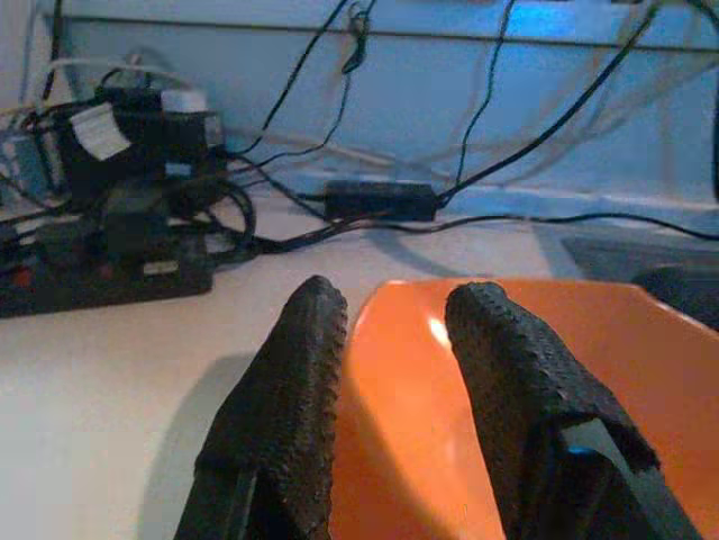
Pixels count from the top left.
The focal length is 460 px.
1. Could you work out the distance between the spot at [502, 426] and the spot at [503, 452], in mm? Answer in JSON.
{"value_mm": 4}
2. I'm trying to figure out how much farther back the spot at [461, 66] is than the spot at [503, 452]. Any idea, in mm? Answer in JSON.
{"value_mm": 431}
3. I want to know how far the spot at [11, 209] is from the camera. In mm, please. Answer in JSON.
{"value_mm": 486}
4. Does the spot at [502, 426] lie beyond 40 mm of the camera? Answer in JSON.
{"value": true}
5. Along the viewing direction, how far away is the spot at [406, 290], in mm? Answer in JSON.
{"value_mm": 242}
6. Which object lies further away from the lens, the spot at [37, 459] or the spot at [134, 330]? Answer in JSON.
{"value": "spot at [134, 330]"}
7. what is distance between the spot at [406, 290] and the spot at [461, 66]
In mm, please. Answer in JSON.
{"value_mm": 364}
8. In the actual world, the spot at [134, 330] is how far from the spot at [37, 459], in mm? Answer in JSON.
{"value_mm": 114}
